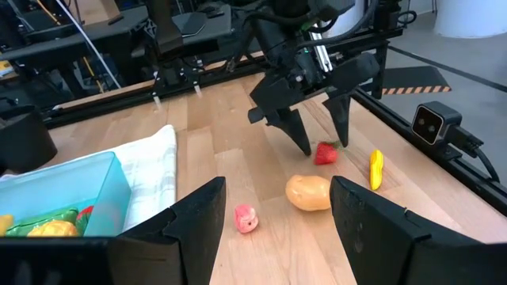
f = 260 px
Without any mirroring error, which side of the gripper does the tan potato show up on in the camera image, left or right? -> right
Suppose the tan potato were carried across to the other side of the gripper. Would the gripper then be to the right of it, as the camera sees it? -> yes
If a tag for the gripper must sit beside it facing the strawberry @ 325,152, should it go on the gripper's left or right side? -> right
